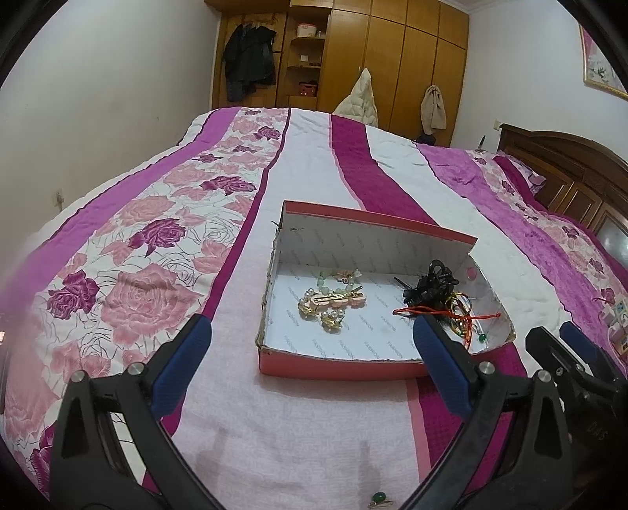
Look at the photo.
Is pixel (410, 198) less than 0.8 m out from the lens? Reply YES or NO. YES
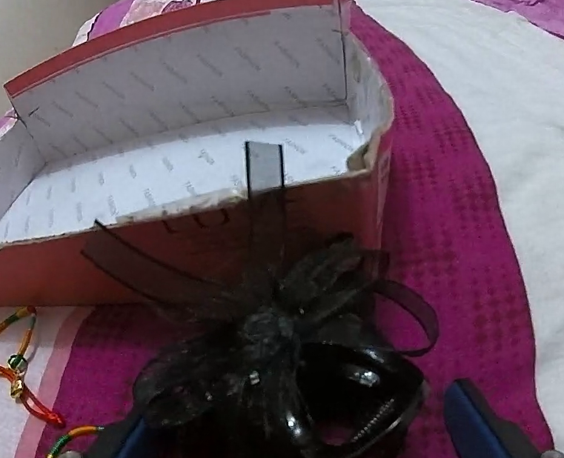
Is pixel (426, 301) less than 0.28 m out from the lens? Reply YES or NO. YES
